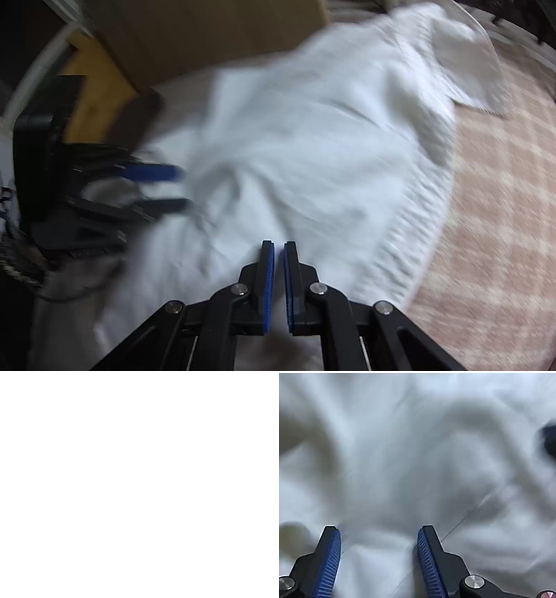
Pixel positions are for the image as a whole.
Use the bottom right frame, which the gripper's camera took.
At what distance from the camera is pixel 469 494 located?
0.391ft

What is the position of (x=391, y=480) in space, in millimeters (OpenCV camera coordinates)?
(-12, -2, 121)

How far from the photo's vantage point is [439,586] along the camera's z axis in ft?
0.265

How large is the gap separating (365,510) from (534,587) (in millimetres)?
92

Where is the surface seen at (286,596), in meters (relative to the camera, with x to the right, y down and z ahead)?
(-0.037, 0.034, 0.064)

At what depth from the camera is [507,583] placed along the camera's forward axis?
0.112 meters

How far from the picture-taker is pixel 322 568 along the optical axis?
3.23 inches

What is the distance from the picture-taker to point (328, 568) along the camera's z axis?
87 mm

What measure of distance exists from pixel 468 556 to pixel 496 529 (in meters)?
0.018

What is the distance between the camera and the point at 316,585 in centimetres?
7.3

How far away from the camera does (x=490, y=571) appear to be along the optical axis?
0.113 m

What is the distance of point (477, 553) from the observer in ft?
0.377

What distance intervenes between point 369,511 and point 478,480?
2.09 inches

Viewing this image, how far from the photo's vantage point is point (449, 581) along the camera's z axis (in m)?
0.081

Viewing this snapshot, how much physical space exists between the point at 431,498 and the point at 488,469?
31 mm

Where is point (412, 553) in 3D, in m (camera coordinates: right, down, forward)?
(-0.002, 0.031, 0.114)

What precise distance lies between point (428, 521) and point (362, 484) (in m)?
0.036
